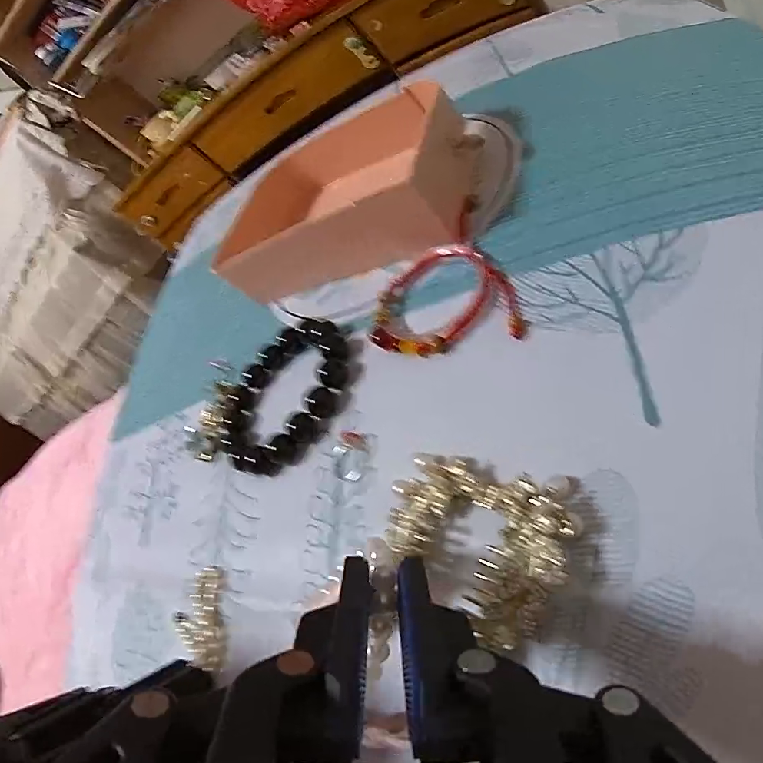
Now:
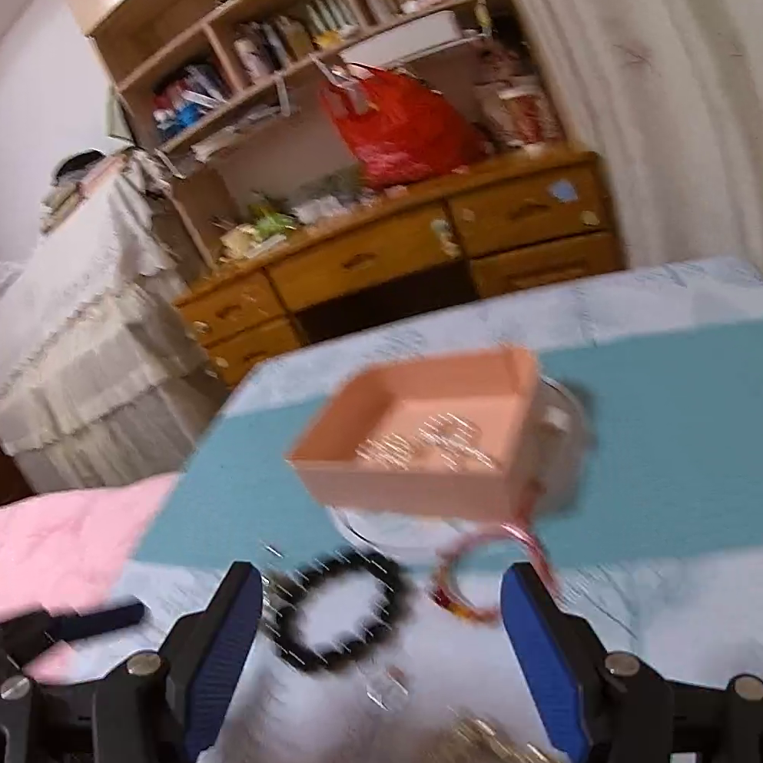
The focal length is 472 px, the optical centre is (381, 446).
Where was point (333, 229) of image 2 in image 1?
[245, 81]
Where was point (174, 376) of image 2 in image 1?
[136, 276]
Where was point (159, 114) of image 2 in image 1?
[40, 52]
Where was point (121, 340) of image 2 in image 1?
[74, 266]
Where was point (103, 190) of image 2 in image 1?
[10, 141]
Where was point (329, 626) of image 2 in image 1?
[279, 415]
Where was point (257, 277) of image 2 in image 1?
[185, 153]
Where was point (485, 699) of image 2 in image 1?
[452, 438]
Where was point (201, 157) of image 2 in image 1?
[92, 69]
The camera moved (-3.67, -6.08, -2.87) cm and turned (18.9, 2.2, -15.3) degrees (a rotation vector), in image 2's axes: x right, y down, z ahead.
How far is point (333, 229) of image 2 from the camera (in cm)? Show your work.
Same point in image 1: (245, 81)
Lens distortion: too large to triangulate
Depth by eye ~ 102.2 cm
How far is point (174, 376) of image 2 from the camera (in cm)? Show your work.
Same point in image 1: (136, 276)
Lens distortion: too large to triangulate
Depth by eye ~ 135.7 cm
